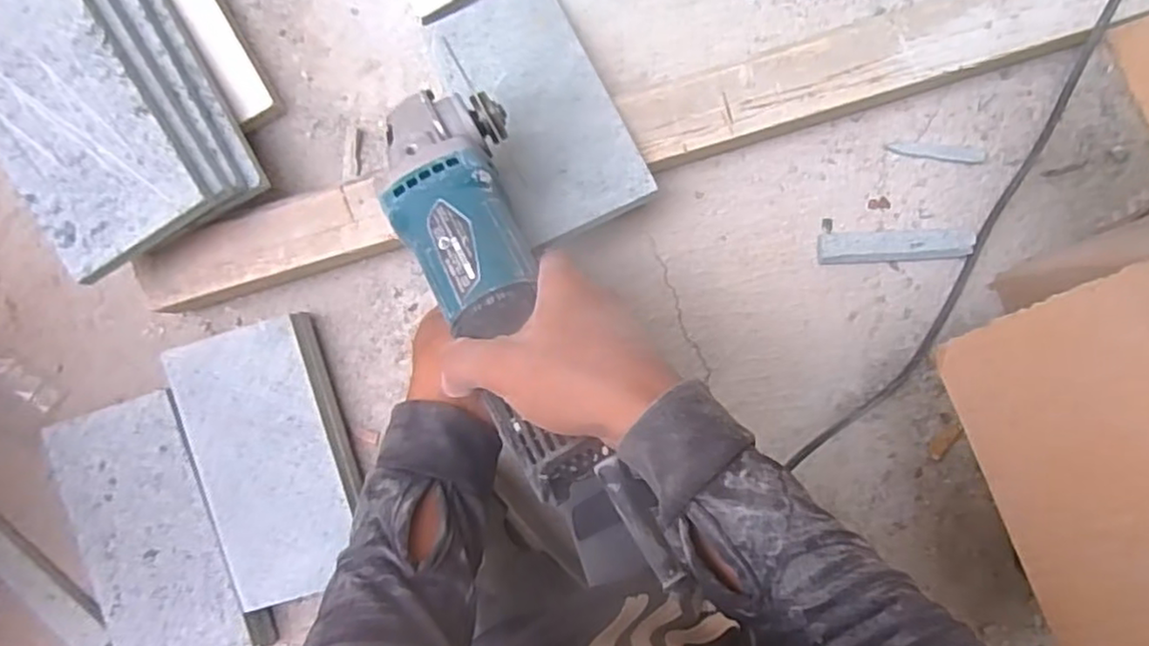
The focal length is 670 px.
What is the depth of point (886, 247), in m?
0.501
